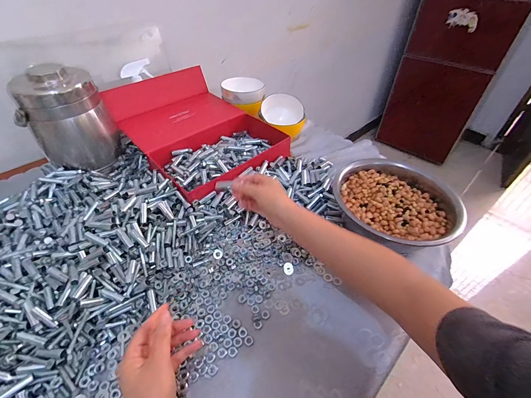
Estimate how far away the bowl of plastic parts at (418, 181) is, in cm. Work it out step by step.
Opposite edges: (333, 177), (461, 233)
True span ≈ 27.6 cm
Apparent span = √((461 - 333)² + (233 - 177)²) = 140 px
Focal length ≈ 260 px
Depth = focal length · true span / apparent span = 260 · 27.6 / 140 = 51.3 cm
